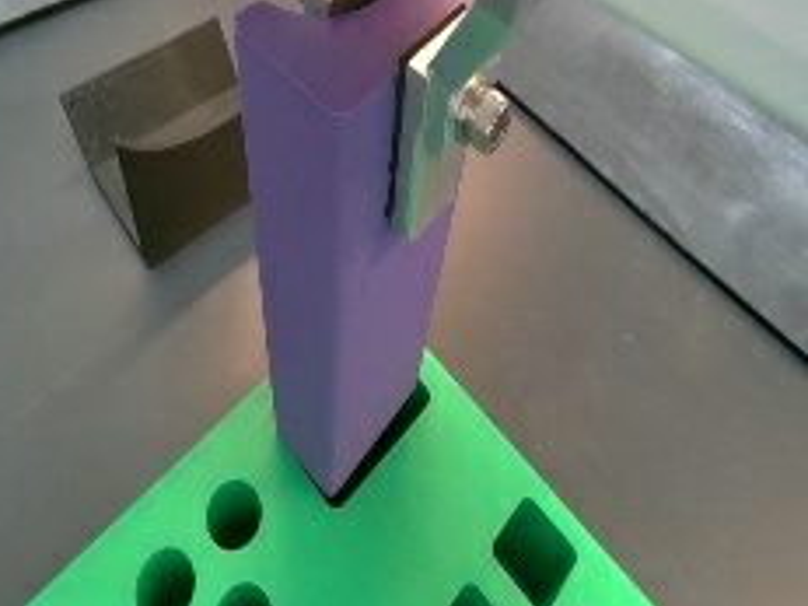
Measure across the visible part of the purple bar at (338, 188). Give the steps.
Actual size ~ 14.4 cm
Endpoints: (320, 484), (349, 16)
Size in pixels = sqrt((349 - 320)**2 + (484 - 16)**2) = 469 px
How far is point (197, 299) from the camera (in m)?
0.327
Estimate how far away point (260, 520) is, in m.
0.233
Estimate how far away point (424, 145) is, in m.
0.126
